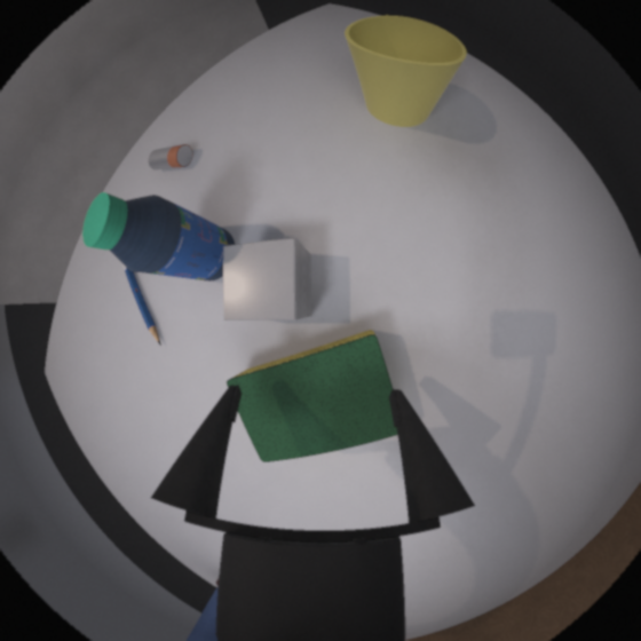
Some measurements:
(1) Depth-wise, the pencil at pixel <141, 303> or the sponge at pixel <317, 400>: which comes first?
A. the pencil B. the sponge
Solution: B
(2) Depth-wise, the battery at pixel <171, 157> or the cube at pixel <267, 281>: which comes first?
A. the battery B. the cube
Solution: B
(3) Depth-wise, the bottle at pixel <157, 237> or the spot at pixel <70, 308>: which comes first?
A. the bottle at pixel <157, 237> B. the spot at pixel <70, 308>
Solution: A
(4) Depth-wise, the spot at pixel <414, 156> or the cup at pixel <397, 79>: which comes first?
A. the cup at pixel <397, 79> B. the spot at pixel <414, 156>
Solution: A
(5) Depth-wise, the spot at pixel <132, 132> or the spot at pixel <70, 365>: which comes first?
A. the spot at pixel <70, 365> B. the spot at pixel <132, 132>
Solution: A
(6) Depth-wise, the spot at pixel <84, 412> or the spot at pixel <495, 379>: which comes first?
A. the spot at pixel <84, 412> B. the spot at pixel <495, 379>
Solution: B
(7) Give the depth of the spot at pixel <471, 109> relative to the camera.
A. 75 mm B. 150 mm C. 106 mm D. 53 mm
Solution: B
(8) Please determine how far apart the sponge at pixel <317, 400> and the battery at pixel <171, 157> are.
A. 267 mm B. 580 mm
Solution: A
